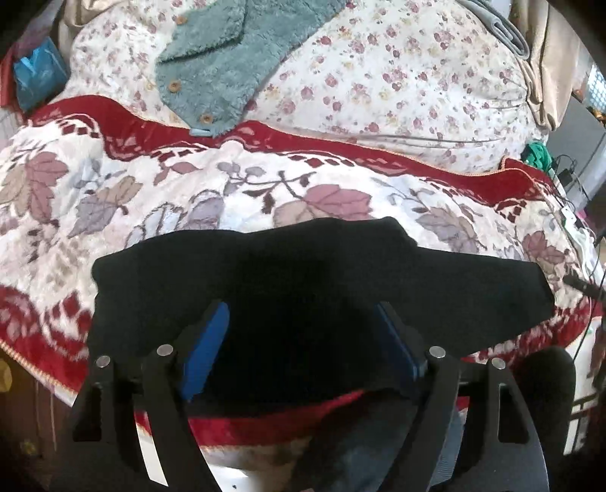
Between the floral quilt at (x=398, y=76) and the teal fleece at (x=235, y=57), the greater distance from the camera belongs to the floral quilt.
Of the spot at (x=139, y=91) and the spot at (x=216, y=279), the camera is farther from the spot at (x=139, y=91).
Of the red-bordered leaf-patterned blanket at (x=114, y=197) and the spot at (x=202, y=74), the shallower in depth is the red-bordered leaf-patterned blanket at (x=114, y=197).
Along the camera's viewing axis, the spot at (x=334, y=320) is 158 mm out.
The distance between the lens and the spot at (x=160, y=250) is 167 mm.
